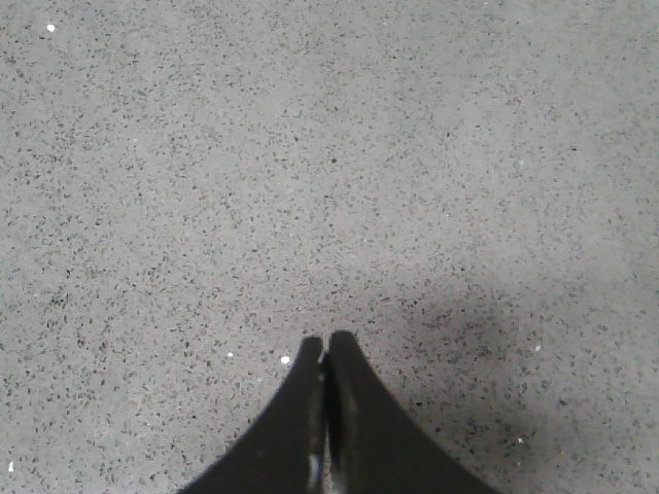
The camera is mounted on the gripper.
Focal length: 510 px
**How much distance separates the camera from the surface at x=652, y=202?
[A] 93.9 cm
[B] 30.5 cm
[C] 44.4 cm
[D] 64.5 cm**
B

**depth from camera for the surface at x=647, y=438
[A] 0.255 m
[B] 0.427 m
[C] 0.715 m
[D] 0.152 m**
A

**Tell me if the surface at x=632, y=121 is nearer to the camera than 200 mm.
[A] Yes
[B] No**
B

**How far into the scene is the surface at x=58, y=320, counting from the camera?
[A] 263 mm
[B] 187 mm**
A

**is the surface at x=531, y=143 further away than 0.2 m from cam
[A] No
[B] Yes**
B

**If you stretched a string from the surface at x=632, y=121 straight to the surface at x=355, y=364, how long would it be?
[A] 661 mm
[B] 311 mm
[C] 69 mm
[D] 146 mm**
B

